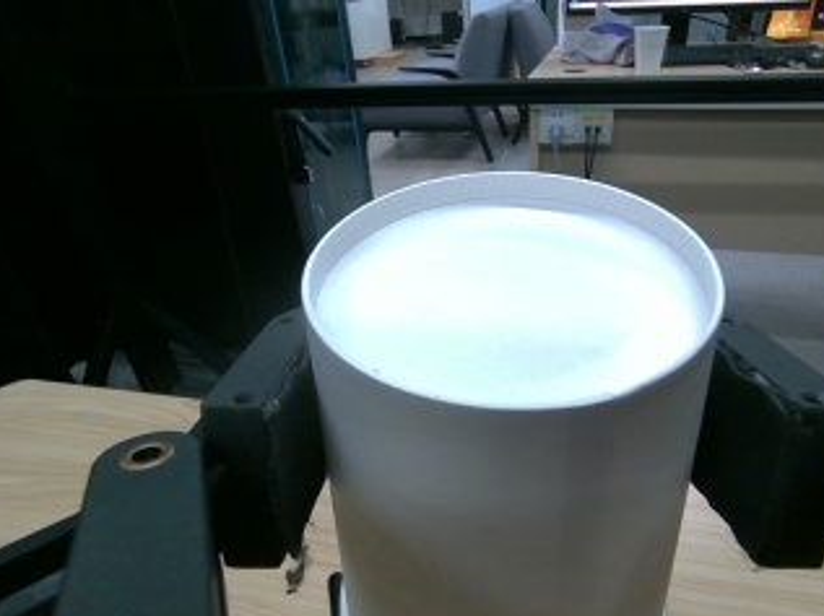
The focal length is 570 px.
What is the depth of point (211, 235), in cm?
133.8
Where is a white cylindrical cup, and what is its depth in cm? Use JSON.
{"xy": [515, 292], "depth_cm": 8.0}
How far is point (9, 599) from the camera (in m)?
0.062
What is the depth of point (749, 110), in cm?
123.5
